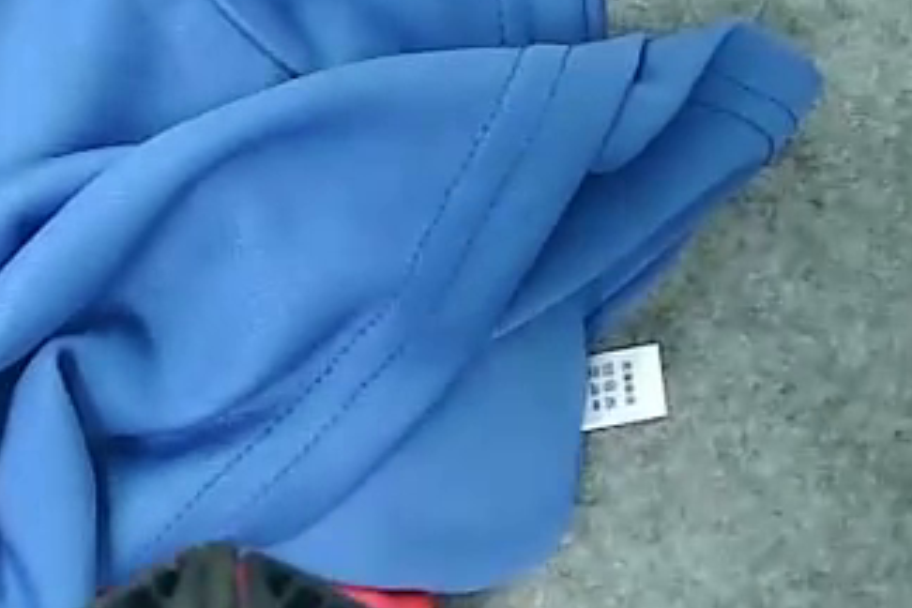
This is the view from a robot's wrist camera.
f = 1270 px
For the slowest grab of the small white care label at [626, 384], should the gripper parked at the left or right edge of the picture be used?
[1] right [2] left
[2] left

Drag the crumpled royal-blue knit shirt at [111, 246] horizontally toward the nearest side edge of the frame. Which of its sides is at the front, right or left?
[1] right [2] left
[2] left

